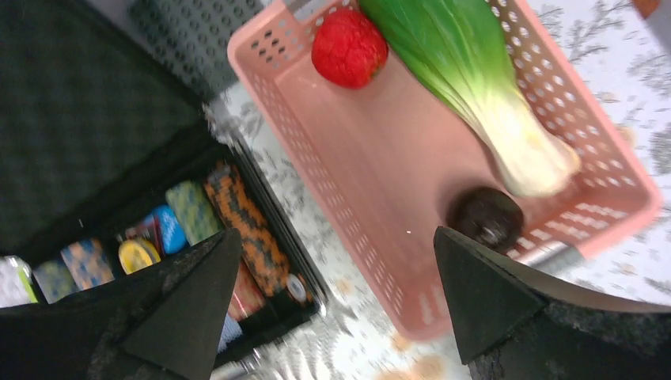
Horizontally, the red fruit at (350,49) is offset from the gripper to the right.
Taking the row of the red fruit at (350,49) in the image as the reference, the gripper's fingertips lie below it.
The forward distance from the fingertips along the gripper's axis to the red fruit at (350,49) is 0.20 m.
